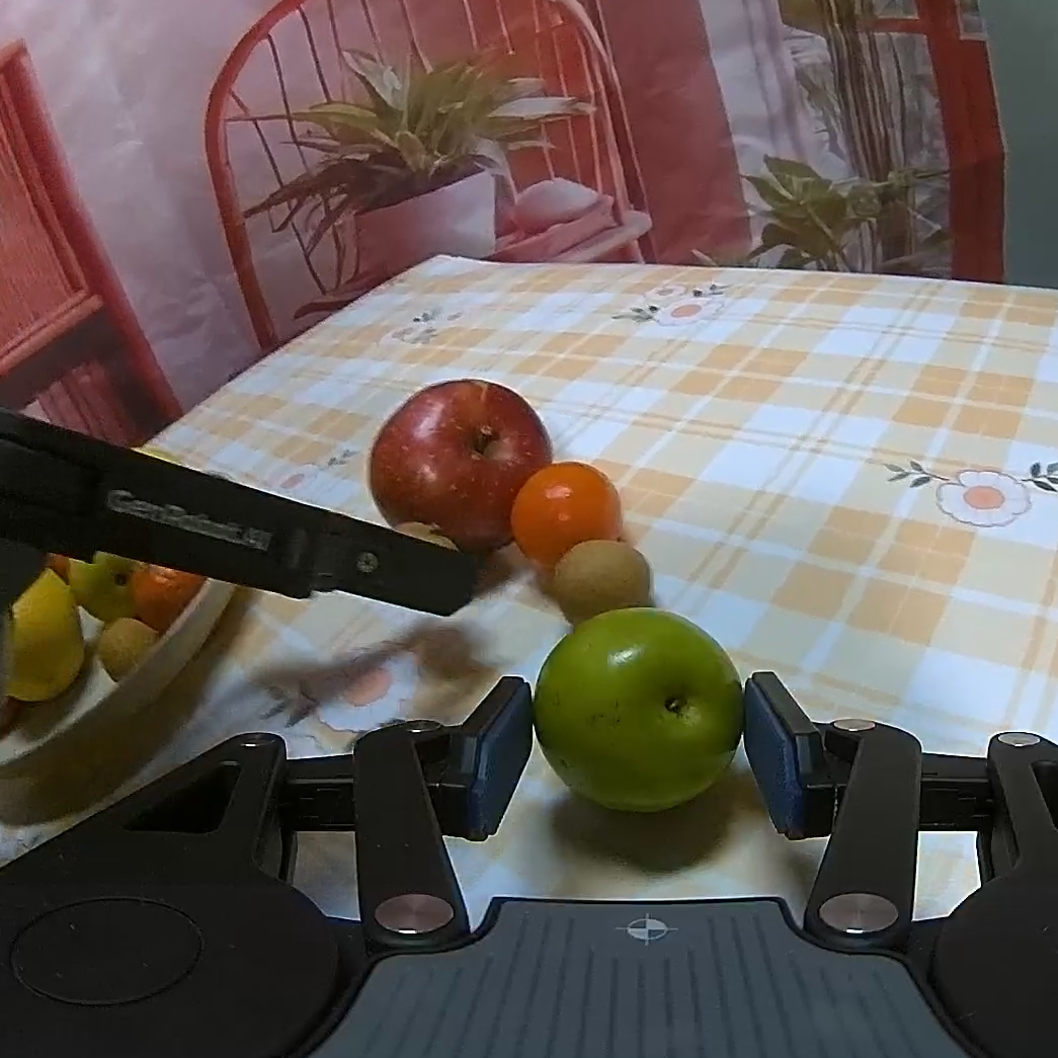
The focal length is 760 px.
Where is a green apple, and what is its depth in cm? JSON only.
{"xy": [635, 710], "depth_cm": 12.9}
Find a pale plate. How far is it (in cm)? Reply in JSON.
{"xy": [146, 677], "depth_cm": 22.4}
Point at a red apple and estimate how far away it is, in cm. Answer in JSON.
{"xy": [450, 463], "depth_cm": 23.9}
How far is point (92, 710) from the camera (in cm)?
20.6
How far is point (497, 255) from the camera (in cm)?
71.8
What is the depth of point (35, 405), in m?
0.60
